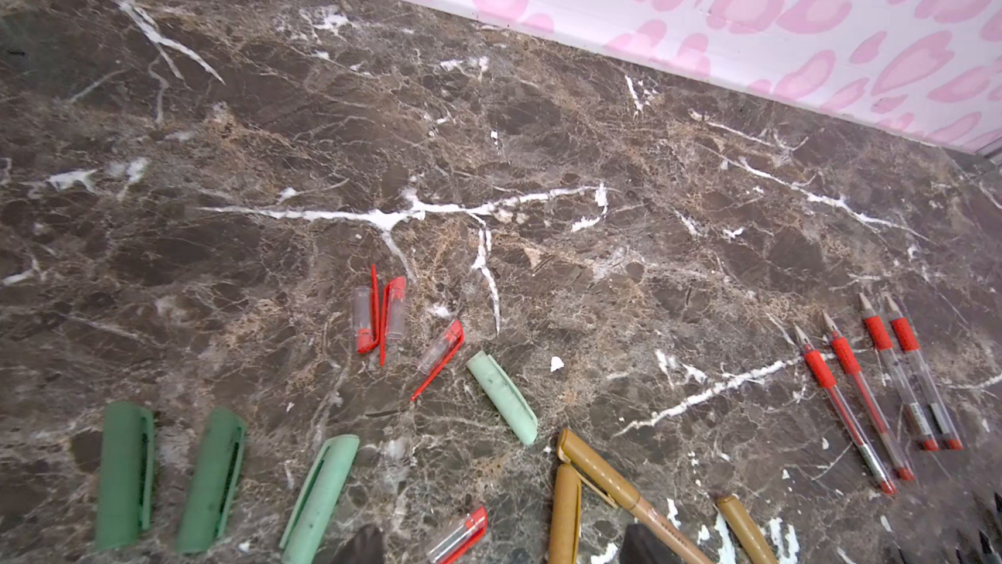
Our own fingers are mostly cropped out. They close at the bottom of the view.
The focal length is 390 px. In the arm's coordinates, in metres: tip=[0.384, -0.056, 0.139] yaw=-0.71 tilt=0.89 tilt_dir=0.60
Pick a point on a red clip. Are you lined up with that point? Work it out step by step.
Red clip: at (449, 541)
Spot straight below the gripper: (429, 514)
Offset right in the picture ~ 0.010 m
Offset up in the picture ~ -0.012 m
Picture right, in the arm's axes = (cos(yaw), sin(yaw)) = (cos(-0.71), sin(-0.71)) = (0.758, -0.652)
Picture up, in the arm's axes = (-sin(yaw), cos(yaw)) = (0.652, 0.758)
Move = offset right * picture right + offset up * picture up = 0.010 * (0.758, -0.652) + (-0.012) * (0.652, 0.758) = (0.000, -0.016) m
Goal = tip + move = (0.384, -0.056) + (0.000, -0.016) = (0.384, -0.072) m
Length of the move = sqrt(0.000**2 + (-0.016)**2) = 0.016 m
Lined up (within 0.02 m)? 0.016 < 0.02, so yes
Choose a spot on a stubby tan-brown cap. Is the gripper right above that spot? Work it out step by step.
Stubby tan-brown cap: at (565, 526)
Spot straight below the gripper: (429, 514)
Offset right in the picture ~ 0.074 m
Offset up in the picture ~ -0.006 m
Picture right, in the arm's axes = (cos(yaw), sin(yaw)) = (cos(-0.71), sin(-0.71)) = (0.758, -0.652)
Picture up, in the arm's axes = (-sin(yaw), cos(yaw)) = (0.652, 0.758)
Move = offset right * picture right + offset up * picture up = 0.074 * (0.758, -0.652) + (-0.006) * (0.652, 0.758) = (0.052, -0.053) m
Goal = tip + move = (0.384, -0.056) + (0.052, -0.053) = (0.436, -0.109) m
Length of the move = sqrt(0.052**2 + (-0.053)**2) = 0.074 m
Lined up (within 0.02 m)? 0.074 >= 0.02, so no
